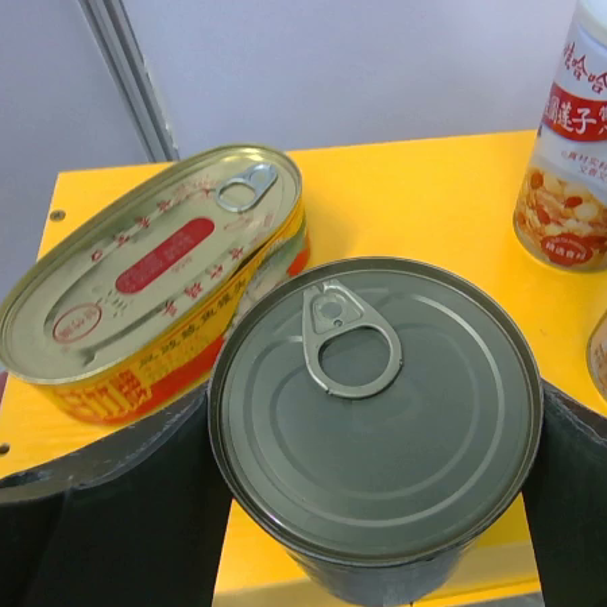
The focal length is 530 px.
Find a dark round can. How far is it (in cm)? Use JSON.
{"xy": [375, 391], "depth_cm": 11.4}
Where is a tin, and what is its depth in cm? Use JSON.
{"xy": [115, 324], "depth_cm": 20.4}
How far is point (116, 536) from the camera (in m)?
0.076
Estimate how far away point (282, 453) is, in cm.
10.9
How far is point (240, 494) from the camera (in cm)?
10.7
